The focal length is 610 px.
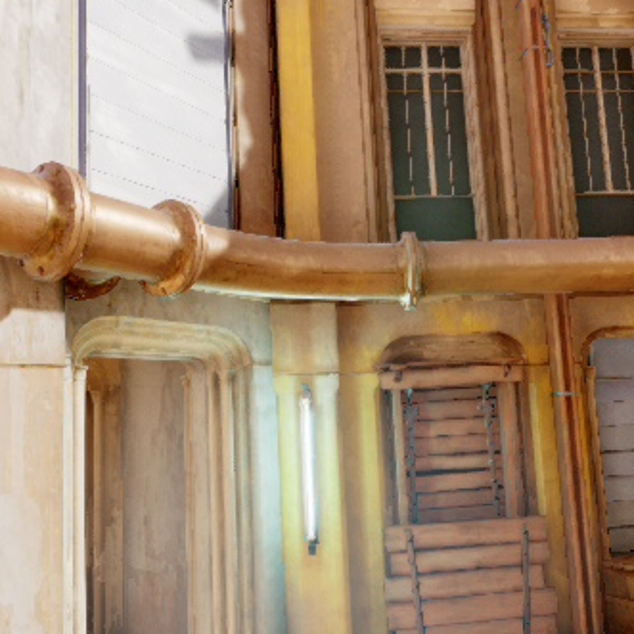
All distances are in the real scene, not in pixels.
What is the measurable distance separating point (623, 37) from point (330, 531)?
6.96 m

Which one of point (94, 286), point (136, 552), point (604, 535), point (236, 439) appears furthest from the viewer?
point (136, 552)

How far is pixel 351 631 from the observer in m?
5.87

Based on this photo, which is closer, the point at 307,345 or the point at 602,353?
the point at 307,345

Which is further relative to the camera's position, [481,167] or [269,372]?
[481,167]

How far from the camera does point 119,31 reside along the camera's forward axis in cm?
544

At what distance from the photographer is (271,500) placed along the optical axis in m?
5.96

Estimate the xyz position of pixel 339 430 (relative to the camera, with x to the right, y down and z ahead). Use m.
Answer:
(0.26, 1.16, 6.18)

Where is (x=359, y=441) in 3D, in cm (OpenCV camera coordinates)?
(47, 132, 635)

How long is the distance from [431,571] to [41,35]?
6083 mm

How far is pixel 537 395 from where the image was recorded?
6448 mm

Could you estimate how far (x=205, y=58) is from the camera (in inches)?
243

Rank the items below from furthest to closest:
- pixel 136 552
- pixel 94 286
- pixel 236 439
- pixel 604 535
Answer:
pixel 136 552 → pixel 604 535 → pixel 236 439 → pixel 94 286

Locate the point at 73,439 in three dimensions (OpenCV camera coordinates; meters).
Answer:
(-1.78, 0.93, 4.73)

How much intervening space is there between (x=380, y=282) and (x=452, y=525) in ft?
8.85

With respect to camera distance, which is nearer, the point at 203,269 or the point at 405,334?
the point at 203,269

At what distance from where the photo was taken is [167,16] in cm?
588

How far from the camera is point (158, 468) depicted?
22.8 feet

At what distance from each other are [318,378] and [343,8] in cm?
430

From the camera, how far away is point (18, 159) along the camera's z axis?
4454 mm

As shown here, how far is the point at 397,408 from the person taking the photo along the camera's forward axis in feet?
21.1

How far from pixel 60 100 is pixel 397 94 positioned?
4.09m

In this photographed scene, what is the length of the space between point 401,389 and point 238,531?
87.6 inches
